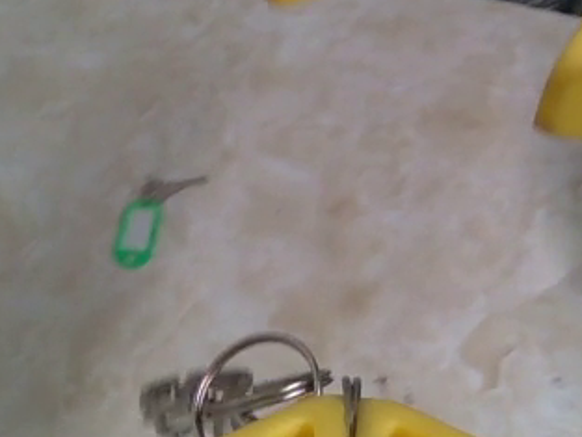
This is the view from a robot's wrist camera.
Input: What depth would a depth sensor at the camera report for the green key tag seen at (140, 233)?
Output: Approx. 44.9 cm.
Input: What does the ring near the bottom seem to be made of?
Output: Shiny metal
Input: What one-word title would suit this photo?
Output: Keys
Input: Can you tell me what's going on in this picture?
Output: A key with a green tag lies on a mottled beige surface, with a metal ring, more keys and a yellow object close to the camera.
